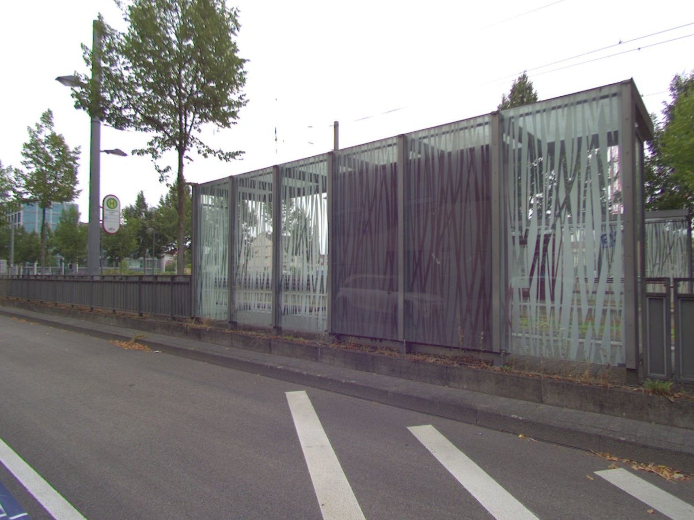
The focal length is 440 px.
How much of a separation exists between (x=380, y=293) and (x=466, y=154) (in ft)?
6.60

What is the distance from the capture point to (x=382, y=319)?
18.9ft

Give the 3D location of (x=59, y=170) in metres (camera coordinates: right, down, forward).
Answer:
(-10.11, -3.05, 15.16)

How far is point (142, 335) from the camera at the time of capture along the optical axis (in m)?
9.05

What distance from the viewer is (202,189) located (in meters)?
8.50

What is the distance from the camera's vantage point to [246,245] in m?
7.46

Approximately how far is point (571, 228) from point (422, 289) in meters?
1.81

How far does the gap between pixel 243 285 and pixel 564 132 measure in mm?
5387

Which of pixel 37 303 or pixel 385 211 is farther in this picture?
pixel 37 303

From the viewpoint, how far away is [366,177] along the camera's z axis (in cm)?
603

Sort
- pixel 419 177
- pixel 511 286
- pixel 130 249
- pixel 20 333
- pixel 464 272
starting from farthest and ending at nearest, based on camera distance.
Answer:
1. pixel 130 249
2. pixel 20 333
3. pixel 419 177
4. pixel 464 272
5. pixel 511 286

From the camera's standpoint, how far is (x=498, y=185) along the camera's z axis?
188 inches

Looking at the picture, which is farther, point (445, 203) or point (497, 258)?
point (445, 203)

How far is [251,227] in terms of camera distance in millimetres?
7420

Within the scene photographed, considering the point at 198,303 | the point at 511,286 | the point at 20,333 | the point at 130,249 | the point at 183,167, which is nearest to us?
the point at 511,286

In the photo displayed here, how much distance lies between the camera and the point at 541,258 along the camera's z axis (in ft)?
14.8

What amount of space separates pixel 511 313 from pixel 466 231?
1.02 metres

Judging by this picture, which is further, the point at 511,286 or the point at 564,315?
the point at 511,286

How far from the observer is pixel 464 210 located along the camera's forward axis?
517 cm

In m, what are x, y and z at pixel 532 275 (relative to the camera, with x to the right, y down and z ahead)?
(1.86, 0.15, 4.47)

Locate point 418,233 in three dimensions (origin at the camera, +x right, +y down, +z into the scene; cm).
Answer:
(89, -32, 547)

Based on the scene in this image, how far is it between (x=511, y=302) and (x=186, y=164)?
25.8 feet

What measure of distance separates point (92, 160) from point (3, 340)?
18.8ft
